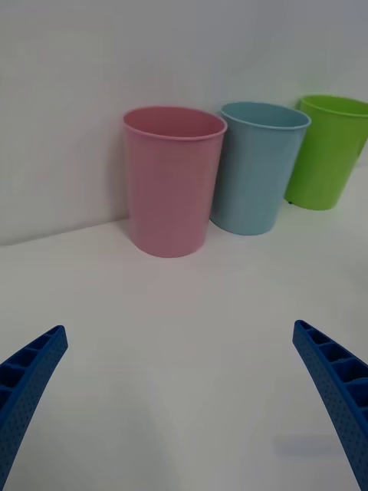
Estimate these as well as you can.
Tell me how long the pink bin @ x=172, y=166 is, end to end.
Approximately 26.4 cm.
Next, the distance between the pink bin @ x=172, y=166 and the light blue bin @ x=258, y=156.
Around 16.9 cm.
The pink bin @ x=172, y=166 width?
About 14.5 cm across.
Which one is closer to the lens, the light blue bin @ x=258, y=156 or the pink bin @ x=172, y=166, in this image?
Pretty sure it's the pink bin.
